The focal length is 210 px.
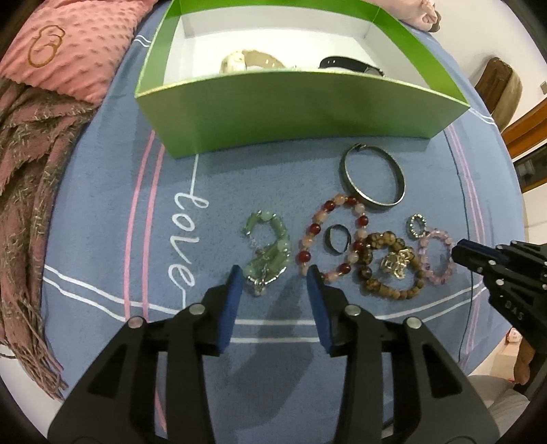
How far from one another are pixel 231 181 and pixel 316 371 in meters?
0.15

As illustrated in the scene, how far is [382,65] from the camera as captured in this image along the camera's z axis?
20.1 centimetres

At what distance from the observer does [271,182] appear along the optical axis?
0.15 meters

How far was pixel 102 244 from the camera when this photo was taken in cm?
12.3

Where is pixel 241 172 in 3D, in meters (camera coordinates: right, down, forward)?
(-0.023, -0.033, 0.149)

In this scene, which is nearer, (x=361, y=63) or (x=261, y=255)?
(x=261, y=255)

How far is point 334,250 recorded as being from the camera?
0.14 m

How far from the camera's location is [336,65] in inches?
6.86

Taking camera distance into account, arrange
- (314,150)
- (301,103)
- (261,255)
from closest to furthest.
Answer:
(301,103) → (261,255) → (314,150)

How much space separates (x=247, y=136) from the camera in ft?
0.46

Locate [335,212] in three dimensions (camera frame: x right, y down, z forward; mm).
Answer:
(46, -4, 150)

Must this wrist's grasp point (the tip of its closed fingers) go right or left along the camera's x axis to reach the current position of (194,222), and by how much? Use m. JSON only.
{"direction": "left", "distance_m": 0.054}

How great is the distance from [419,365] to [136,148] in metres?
0.22

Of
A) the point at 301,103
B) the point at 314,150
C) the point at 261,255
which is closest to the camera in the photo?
the point at 301,103

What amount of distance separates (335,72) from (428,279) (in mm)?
181

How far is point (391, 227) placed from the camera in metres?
0.15

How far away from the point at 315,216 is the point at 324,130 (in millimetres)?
68

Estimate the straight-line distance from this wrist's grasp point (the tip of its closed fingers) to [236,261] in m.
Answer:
0.03

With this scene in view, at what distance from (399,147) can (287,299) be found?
0.17 metres

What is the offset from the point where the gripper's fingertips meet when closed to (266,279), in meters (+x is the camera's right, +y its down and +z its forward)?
(-0.004, 0.006, 0.004)

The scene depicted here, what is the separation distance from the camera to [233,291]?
0.10 metres

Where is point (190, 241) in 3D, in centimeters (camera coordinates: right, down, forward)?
(-5.6, 1.6, 13.4)

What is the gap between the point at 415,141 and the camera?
180 mm

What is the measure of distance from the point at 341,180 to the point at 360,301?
0.307ft

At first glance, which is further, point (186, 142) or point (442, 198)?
point (442, 198)

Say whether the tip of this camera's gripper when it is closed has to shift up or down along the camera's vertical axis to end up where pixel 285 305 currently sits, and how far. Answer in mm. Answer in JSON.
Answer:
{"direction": "down", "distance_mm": 23}

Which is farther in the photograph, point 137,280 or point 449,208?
point 449,208
